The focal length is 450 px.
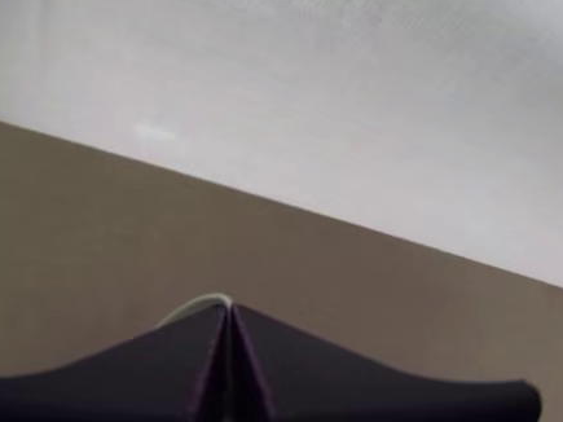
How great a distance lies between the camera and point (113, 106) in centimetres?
24.4

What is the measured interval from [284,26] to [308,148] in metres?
0.083

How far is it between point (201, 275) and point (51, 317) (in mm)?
62

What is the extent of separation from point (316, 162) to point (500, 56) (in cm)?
13.0

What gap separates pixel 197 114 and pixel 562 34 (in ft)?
0.715

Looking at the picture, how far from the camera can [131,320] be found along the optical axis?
15.5 cm

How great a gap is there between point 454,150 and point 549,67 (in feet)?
0.276

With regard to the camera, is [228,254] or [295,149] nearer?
[228,254]

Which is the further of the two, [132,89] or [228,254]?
[132,89]

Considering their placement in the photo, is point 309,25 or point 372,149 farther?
point 372,149

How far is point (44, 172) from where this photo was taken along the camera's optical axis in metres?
0.168

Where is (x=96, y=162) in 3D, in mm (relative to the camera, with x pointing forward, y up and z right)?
(181, 21, -80)

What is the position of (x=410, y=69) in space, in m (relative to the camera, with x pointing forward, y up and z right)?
(0.226, 0.075, 0.071)

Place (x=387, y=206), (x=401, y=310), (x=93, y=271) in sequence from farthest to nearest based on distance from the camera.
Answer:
(x=387, y=206)
(x=401, y=310)
(x=93, y=271)

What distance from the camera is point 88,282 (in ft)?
0.509

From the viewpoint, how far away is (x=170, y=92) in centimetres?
23.8

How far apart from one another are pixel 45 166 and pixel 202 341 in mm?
133

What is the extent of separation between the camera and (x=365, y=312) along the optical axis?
203 mm

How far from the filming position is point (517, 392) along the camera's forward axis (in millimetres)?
43

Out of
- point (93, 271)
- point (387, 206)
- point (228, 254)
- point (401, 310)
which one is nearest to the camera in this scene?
point (93, 271)

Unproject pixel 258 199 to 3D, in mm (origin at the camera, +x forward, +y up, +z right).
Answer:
(208, 5, -11)

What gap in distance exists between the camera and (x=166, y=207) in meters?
0.185

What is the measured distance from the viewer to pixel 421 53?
0.218 m
